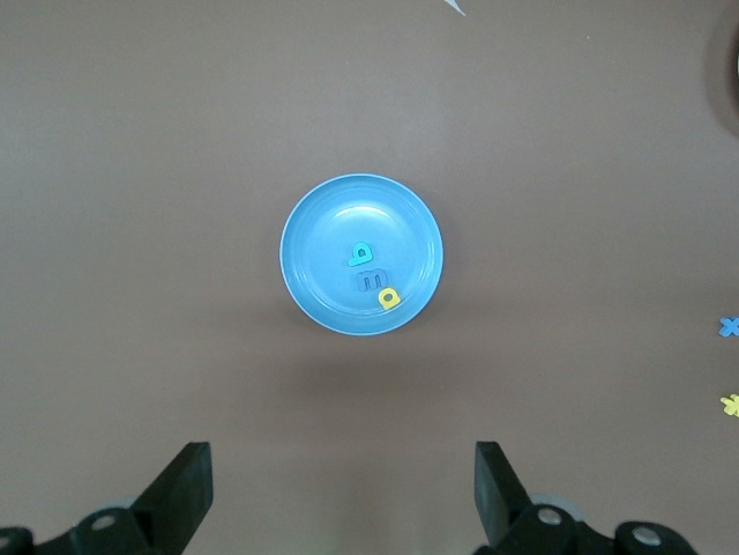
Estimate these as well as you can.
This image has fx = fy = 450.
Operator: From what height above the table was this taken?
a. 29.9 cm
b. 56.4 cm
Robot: b
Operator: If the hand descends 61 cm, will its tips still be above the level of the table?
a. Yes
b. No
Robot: b
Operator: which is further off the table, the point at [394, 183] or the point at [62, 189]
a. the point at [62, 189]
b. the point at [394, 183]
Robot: b
